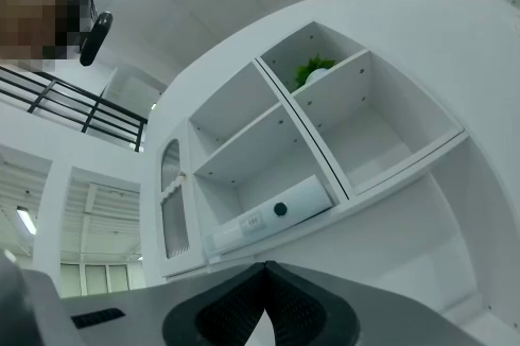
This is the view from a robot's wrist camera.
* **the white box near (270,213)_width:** 6.7 cm
